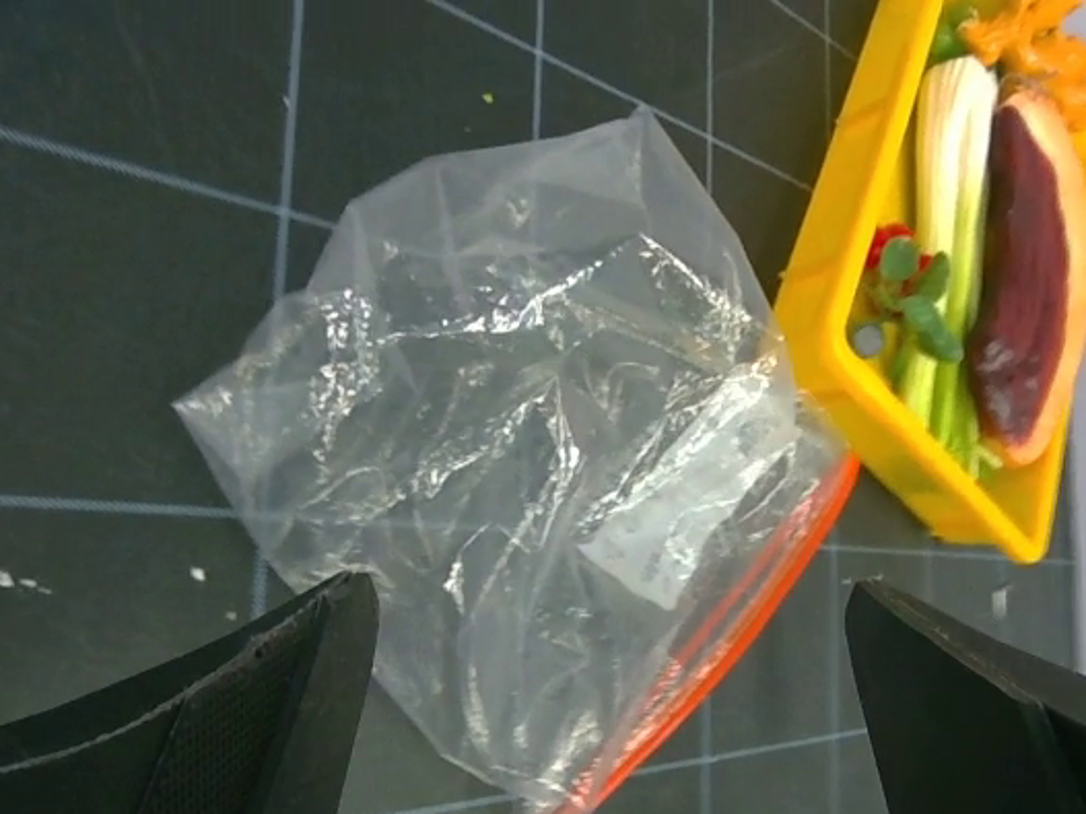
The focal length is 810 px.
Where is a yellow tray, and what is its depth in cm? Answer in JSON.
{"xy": [864, 186], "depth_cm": 42.7}
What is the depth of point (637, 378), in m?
0.32
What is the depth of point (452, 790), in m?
0.31
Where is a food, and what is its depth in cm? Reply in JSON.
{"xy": [1029, 334], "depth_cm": 51.9}
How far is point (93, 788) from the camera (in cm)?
6.9
